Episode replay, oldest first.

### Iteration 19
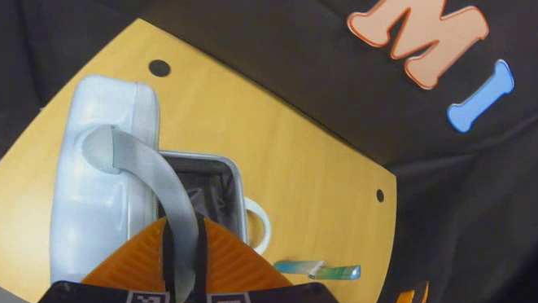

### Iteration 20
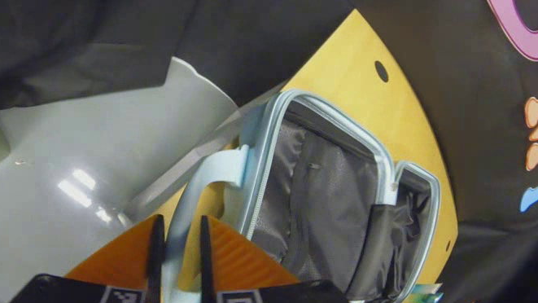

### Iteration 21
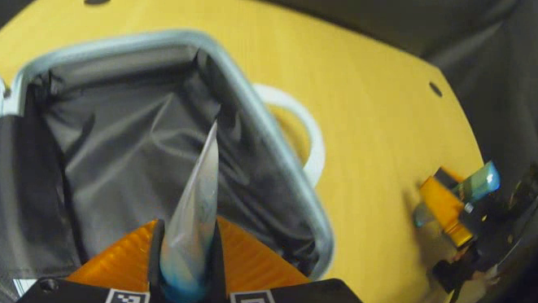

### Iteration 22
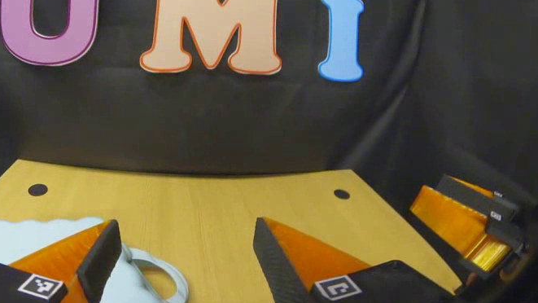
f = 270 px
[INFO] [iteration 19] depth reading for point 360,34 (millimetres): 477
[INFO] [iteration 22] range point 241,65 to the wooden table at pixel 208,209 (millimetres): 377
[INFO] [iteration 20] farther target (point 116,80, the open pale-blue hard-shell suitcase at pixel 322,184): point 116,80
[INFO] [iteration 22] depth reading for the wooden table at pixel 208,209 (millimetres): 569
